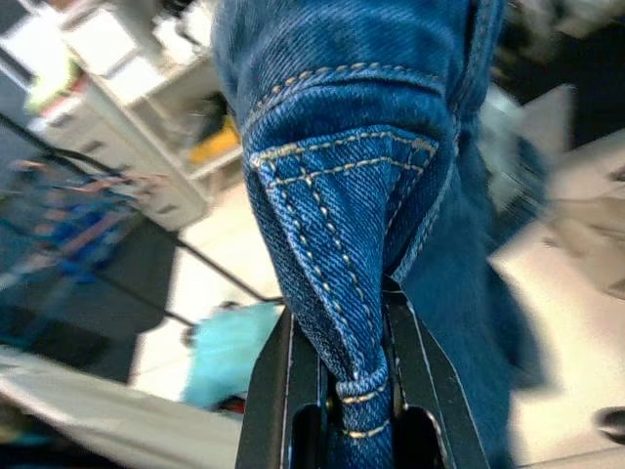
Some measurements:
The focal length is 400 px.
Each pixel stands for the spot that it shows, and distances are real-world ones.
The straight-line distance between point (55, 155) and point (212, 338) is 59.0 centimeters.
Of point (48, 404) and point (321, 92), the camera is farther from point (48, 404).
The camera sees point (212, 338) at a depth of 109.2 centimeters.
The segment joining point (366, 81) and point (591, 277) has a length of 103.7 centimeters.
